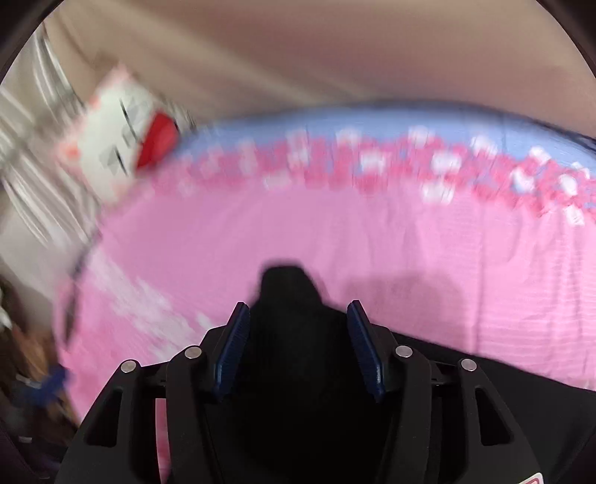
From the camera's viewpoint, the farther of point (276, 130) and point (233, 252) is point (276, 130).
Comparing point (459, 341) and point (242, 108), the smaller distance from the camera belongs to point (459, 341).
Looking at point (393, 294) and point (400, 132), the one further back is point (400, 132).
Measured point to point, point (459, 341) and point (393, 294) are 0.06 m apart.
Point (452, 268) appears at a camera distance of 0.14 m.
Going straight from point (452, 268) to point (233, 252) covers 0.18 m.
